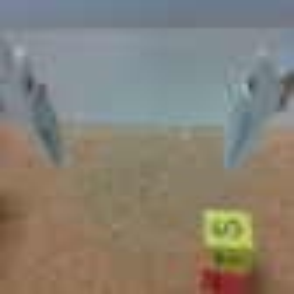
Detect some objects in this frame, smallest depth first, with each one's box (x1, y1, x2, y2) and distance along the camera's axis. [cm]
1. yellow letter block: [203, 210, 256, 273], 28.3 cm
2. red letter block: [203, 259, 245, 294], 30.7 cm

